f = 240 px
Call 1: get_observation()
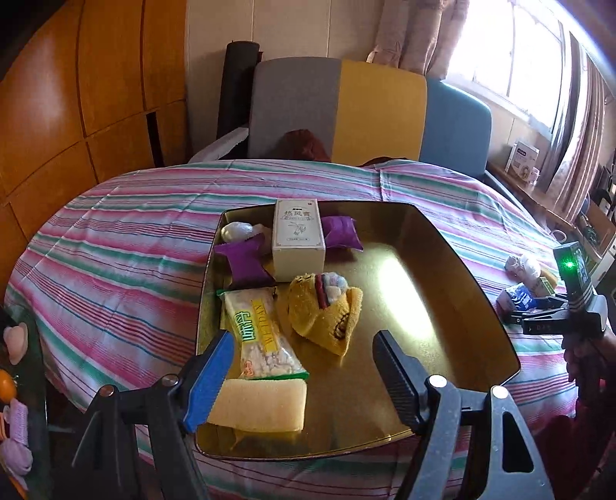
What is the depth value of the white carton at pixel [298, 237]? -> 24.1 cm
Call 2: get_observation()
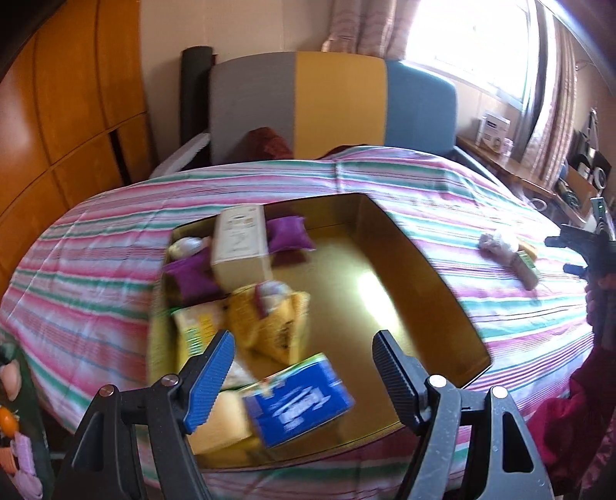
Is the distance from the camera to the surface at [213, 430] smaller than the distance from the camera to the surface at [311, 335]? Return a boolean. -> true
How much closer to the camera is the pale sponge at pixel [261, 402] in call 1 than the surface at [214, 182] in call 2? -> 33.3 cm
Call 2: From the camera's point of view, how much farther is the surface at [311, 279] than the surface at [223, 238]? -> 3.7 cm
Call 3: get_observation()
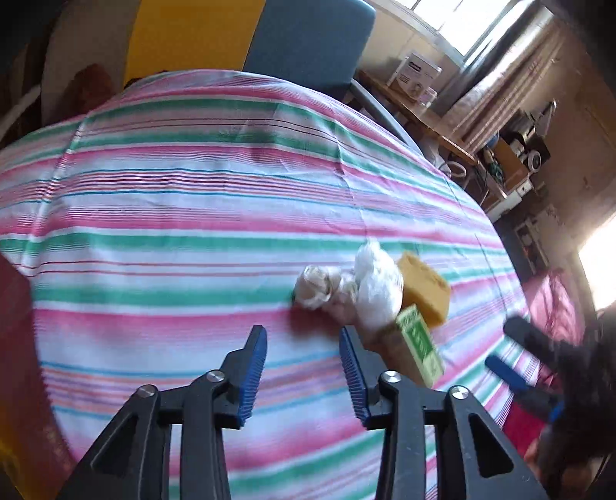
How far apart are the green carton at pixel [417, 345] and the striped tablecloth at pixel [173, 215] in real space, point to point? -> 22.9 cm
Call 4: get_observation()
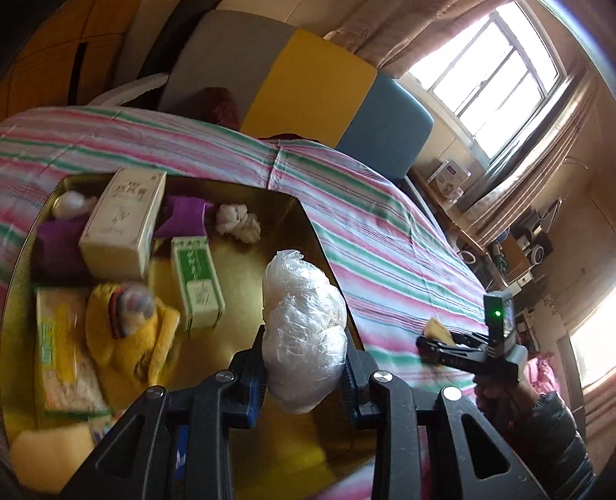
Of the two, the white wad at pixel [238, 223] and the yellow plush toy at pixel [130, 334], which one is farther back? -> the white wad
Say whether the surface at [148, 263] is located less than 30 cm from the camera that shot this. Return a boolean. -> true
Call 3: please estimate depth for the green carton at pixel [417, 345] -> 17.2 cm
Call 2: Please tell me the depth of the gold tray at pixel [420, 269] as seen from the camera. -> 24.4 cm
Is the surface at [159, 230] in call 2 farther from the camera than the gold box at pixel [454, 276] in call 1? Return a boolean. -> true
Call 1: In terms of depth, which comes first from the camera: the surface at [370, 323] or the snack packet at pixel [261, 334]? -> the snack packet at pixel [261, 334]
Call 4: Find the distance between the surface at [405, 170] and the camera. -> 99.8 cm
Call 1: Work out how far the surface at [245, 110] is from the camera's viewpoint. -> 92.9 cm
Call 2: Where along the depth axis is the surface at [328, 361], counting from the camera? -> 21.2 cm
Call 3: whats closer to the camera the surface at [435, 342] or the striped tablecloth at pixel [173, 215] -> the striped tablecloth at pixel [173, 215]
